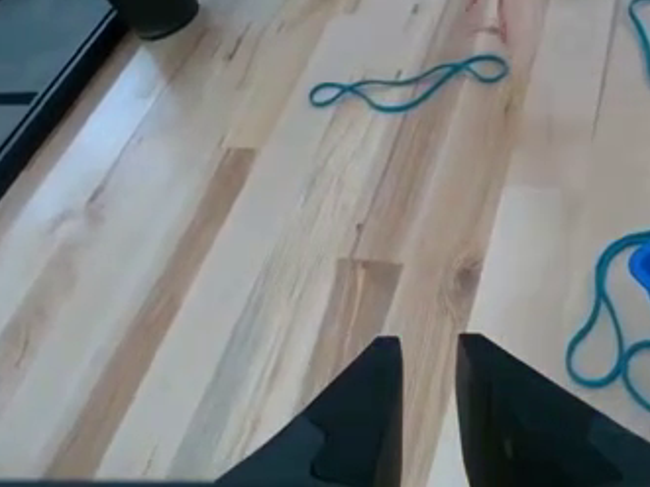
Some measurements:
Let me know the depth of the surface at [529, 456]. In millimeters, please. 69mm
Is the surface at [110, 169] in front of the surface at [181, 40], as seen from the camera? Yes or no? yes
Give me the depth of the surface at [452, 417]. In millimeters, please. 286mm
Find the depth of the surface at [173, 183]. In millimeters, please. 464mm
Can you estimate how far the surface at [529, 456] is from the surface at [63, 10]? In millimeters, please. 3336mm
